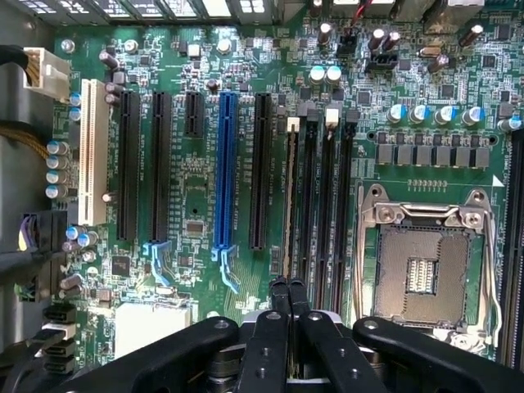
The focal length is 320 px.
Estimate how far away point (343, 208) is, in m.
0.184
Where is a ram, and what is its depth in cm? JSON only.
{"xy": [290, 205], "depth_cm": 18.8}
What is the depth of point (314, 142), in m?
0.183
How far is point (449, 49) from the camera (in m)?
0.178
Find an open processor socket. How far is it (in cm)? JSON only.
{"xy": [426, 270], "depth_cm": 18.3}
